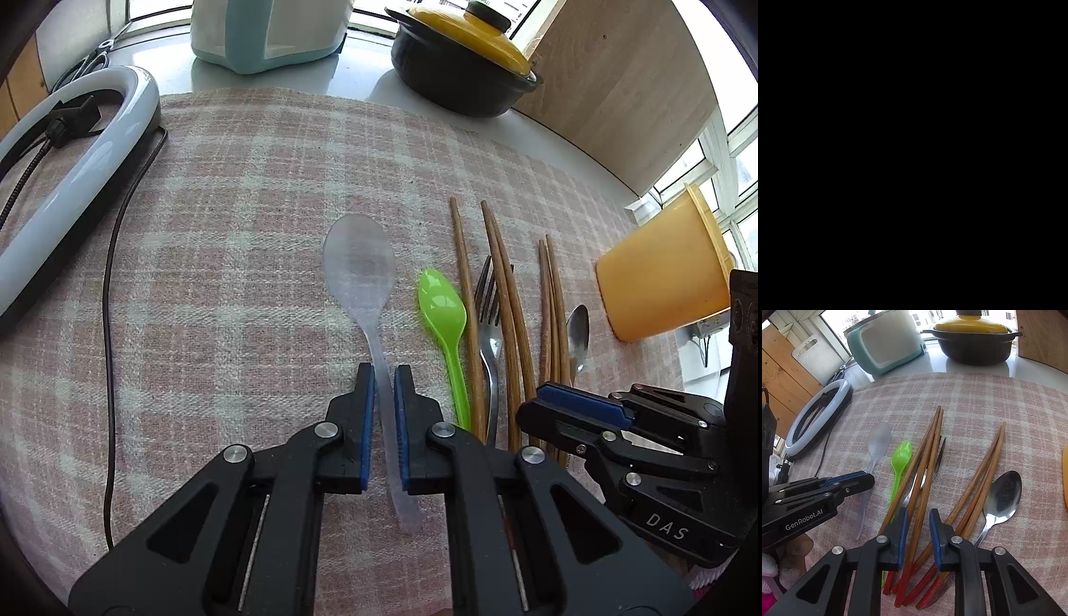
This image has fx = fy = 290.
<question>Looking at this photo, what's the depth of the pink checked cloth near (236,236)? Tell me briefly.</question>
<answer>Approximately 13.0 centimetres.</answer>
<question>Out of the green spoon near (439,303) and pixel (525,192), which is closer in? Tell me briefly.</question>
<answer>The green spoon near (439,303).</answer>
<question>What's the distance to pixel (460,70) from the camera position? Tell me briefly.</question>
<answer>Pixel (460,70) sits about 19.4 centimetres away.</answer>
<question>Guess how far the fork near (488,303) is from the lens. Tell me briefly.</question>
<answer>The depth is 16.2 centimetres.</answer>
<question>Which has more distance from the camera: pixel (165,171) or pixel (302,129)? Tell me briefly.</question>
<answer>That would be pixel (302,129).</answer>
